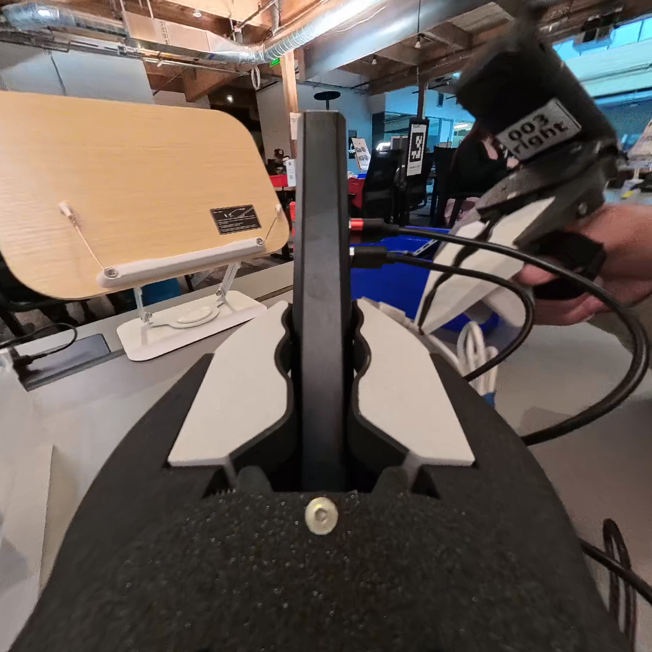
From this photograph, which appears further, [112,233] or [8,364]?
[112,233]

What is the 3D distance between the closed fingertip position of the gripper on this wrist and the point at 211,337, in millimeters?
343

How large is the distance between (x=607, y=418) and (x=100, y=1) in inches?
256.43

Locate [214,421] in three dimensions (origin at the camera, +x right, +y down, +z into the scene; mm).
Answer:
(-29, 25, 70)

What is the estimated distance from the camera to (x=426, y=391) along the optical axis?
7.9 cm

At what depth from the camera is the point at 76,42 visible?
393.9cm

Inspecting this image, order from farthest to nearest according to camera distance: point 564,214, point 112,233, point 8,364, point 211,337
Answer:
point 211,337
point 112,233
point 8,364
point 564,214

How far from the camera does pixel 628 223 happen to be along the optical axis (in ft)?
0.526

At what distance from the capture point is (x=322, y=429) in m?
0.096

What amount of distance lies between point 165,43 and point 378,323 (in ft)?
19.944

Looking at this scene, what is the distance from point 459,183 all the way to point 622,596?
214.1cm

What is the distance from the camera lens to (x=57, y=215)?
0.999 ft

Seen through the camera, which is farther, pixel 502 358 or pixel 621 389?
pixel 502 358

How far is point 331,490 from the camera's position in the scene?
92 millimetres

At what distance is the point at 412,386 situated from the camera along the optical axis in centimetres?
8.1

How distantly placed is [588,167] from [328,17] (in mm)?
5484

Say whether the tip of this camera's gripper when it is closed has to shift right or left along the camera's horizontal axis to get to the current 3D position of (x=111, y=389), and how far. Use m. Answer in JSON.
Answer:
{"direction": "left", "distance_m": 0.264}

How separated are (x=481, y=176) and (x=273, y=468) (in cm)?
220.2

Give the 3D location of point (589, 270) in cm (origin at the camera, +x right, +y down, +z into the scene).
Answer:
(14.3, -3.0, 14.9)

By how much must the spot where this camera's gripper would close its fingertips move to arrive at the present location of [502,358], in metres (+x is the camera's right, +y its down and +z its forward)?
(0.098, 0.028, 0.007)

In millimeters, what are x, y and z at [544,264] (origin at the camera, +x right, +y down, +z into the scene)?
(103, -29, 128)

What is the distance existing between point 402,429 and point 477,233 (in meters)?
0.170

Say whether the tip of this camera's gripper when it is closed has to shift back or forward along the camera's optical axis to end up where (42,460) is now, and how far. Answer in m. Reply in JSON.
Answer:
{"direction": "forward", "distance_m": 0.093}

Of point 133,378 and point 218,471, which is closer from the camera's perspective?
point 218,471

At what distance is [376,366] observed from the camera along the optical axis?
0.087 metres

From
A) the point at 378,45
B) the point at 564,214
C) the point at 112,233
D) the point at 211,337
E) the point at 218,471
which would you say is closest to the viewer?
the point at 218,471

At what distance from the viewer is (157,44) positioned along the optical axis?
155.46 inches
